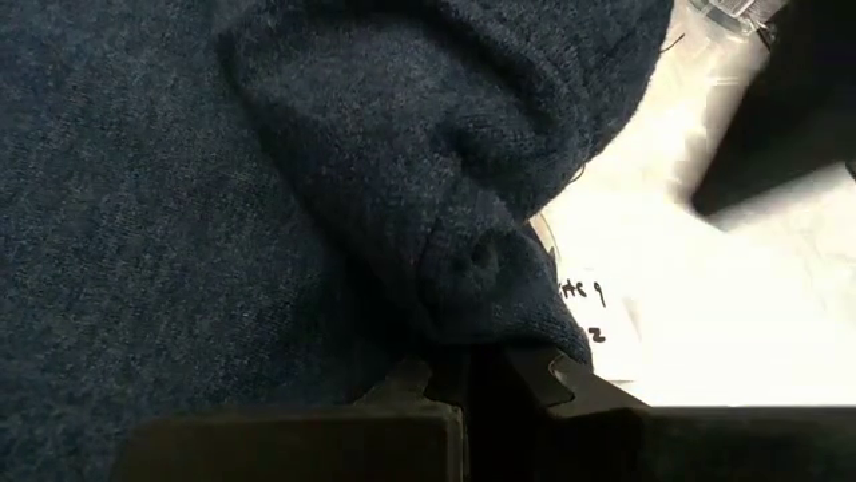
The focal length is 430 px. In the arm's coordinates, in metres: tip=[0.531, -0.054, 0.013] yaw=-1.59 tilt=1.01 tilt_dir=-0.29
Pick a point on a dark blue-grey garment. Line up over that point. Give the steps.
Dark blue-grey garment: at (286, 159)
Spot straight below the gripper: (471, 320)
Error right in the image ≈ -0.052 m
Error up in the image ≈ 0.026 m
Image right, in the arm's axes = (cos(yaw), sin(yaw)) = (cos(-1.59), sin(-1.59)) = (-0.019, -1.000)
Image up, in the arm's axes = (-sin(yaw), cos(yaw)) = (1.000, -0.019)
Move = error right × image right + error up × image up = -0.052 × (-0.019, -1.000) + 0.026 × (1.000, -0.019) = (0.027, 0.052) m
New position = tip + move = (0.531, -0.054) + (0.027, 0.052) = (0.558, -0.002) m
Length of the move = √(0.027² + 0.052²) = 0.059 m
Lined up before moving (within 0.02 m)? 0.059 ≥ 0.02, so no
